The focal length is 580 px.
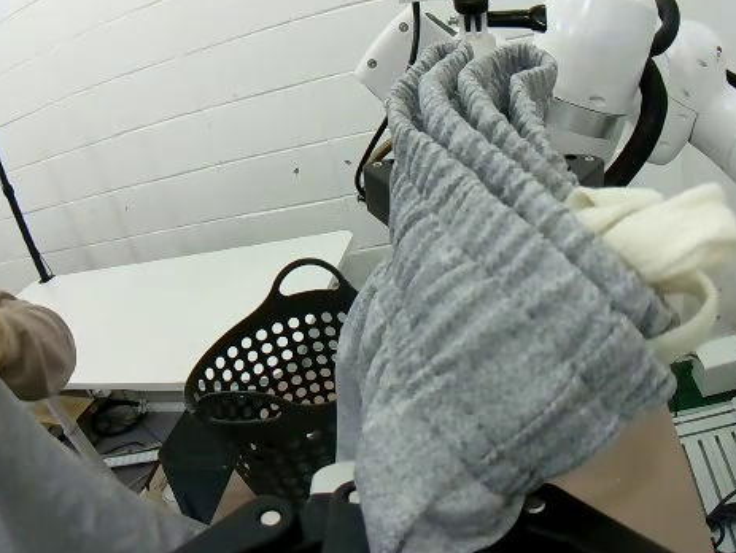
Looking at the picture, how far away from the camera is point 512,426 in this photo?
8.2 centimetres

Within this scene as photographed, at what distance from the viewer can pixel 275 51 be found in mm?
1617

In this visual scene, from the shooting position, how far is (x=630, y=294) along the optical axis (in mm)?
79

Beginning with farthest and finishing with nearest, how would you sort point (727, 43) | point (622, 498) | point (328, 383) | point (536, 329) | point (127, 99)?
point (127, 99) > point (727, 43) > point (328, 383) > point (622, 498) > point (536, 329)

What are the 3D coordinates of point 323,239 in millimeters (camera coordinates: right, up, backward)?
(-110, 92, -1420)

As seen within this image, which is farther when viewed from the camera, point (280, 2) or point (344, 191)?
point (344, 191)

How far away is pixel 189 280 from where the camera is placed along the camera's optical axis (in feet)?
4.545

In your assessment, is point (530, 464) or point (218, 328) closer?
point (530, 464)

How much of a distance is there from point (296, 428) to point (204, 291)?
2.803ft

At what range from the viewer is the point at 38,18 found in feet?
5.298

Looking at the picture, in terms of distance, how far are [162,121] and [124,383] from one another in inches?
40.21

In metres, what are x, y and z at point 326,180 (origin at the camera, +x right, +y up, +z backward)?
(-0.127, 0.298, -1.763)

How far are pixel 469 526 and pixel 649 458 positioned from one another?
25.30 inches

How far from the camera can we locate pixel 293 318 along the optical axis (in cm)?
73.4

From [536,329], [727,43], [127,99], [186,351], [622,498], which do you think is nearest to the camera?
[536,329]

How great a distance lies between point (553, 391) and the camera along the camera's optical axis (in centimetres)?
7.9

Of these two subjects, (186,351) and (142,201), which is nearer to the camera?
(186,351)

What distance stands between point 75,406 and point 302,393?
2152 mm

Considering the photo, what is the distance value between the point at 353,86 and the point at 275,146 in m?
0.309

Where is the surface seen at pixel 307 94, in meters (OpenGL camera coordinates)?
(-0.179, 0.546, -1.661)

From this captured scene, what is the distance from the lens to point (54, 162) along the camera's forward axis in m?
1.843

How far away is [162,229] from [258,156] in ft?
1.489

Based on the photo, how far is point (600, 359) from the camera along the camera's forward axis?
77mm
